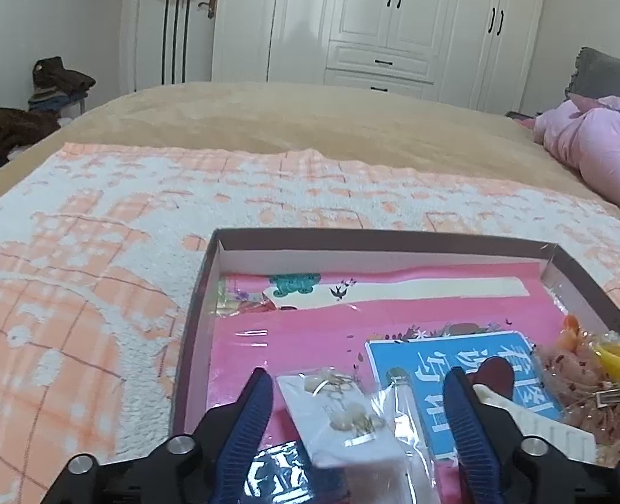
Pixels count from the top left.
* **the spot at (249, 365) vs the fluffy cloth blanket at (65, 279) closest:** The spot at (249, 365).
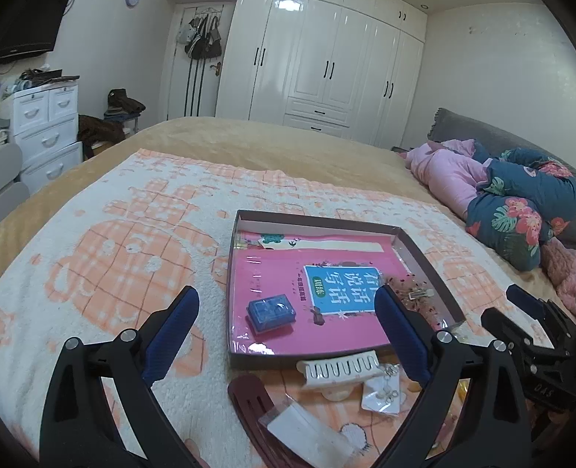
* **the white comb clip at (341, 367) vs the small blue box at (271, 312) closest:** The white comb clip.
